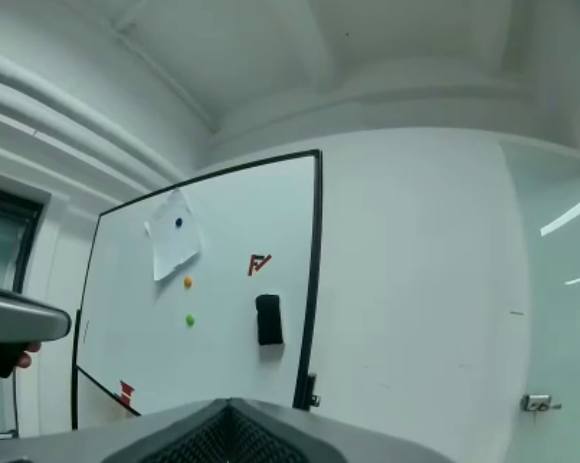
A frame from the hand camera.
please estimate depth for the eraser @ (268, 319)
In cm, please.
Estimated at 45.5 centimetres.
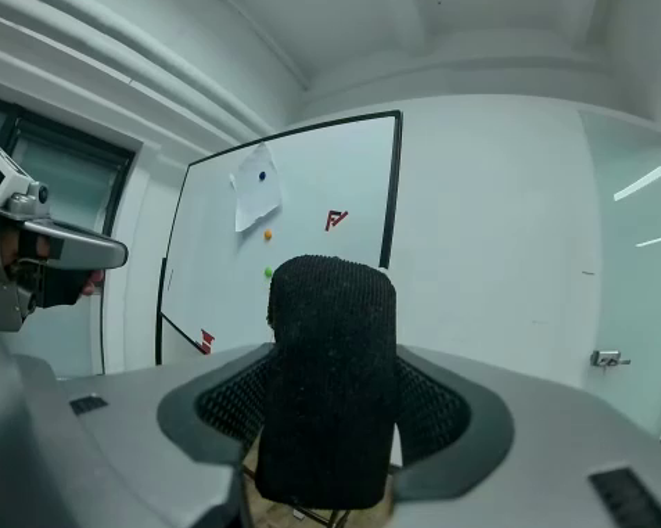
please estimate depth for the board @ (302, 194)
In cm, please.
Estimated at 60.0 centimetres.
